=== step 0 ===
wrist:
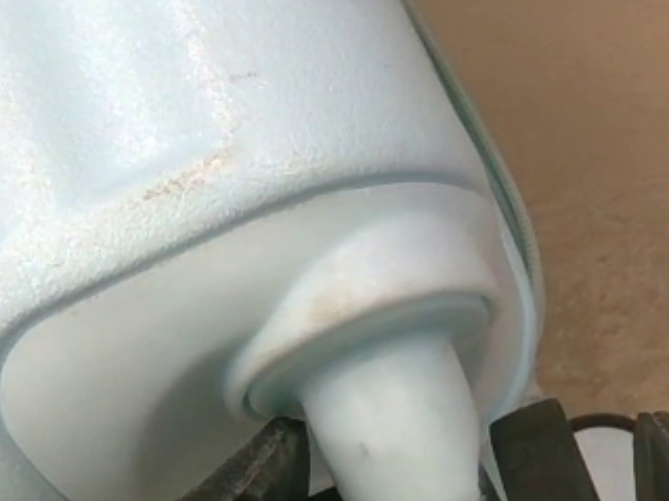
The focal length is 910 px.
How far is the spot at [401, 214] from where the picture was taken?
13.2 cm.

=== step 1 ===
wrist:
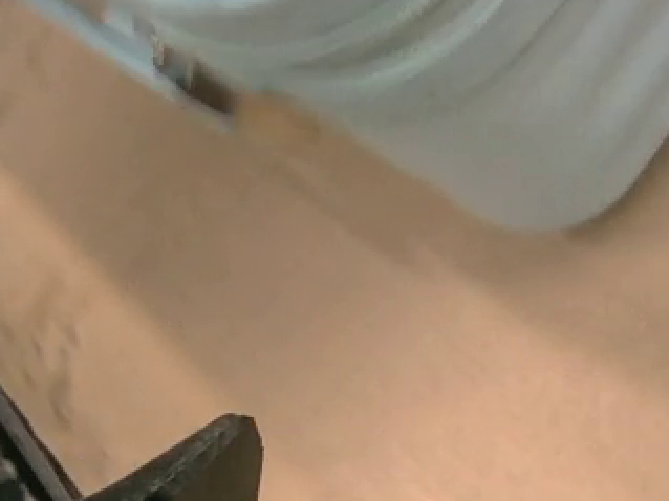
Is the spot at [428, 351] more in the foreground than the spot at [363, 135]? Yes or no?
No.

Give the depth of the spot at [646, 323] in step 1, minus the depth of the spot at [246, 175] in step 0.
12.2 cm.

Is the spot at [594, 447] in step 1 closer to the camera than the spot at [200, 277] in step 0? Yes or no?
No.

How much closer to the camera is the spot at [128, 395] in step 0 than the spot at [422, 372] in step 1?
15.3 cm.

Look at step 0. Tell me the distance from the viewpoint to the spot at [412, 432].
12.7 cm.

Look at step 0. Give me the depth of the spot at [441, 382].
13.1 cm.

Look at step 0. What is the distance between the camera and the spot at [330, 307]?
12.8 cm.

